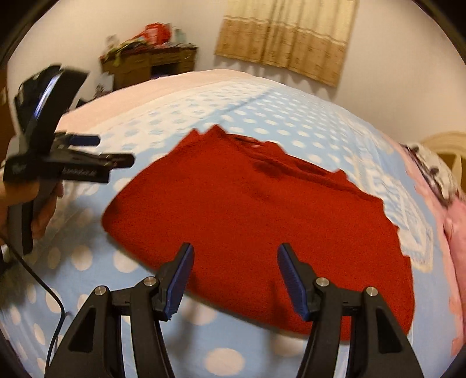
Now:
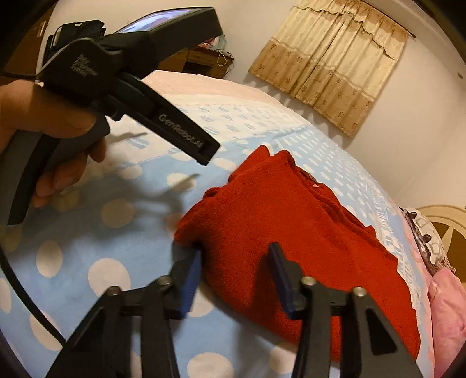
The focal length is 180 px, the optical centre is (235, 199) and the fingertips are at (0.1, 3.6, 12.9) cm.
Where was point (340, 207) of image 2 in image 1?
[288, 159]
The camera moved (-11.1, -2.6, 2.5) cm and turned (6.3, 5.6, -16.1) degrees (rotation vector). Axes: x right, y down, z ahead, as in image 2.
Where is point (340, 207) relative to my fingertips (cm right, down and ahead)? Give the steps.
Match in image 1: (288, 159)
Lens distortion: too large to triangulate
Depth by eye ≈ 27.5 cm
Right of the camera ≈ 18.3 cm
Down from the camera ≈ 1.3 cm
From the fingertips = (right, down, depth) - fingertips = (18.3, 1.3, 27.5) - (0.1, 3.6, 12.9) = (18.2, -2.3, 14.6) cm
Would closing now pinch that exact spot? no
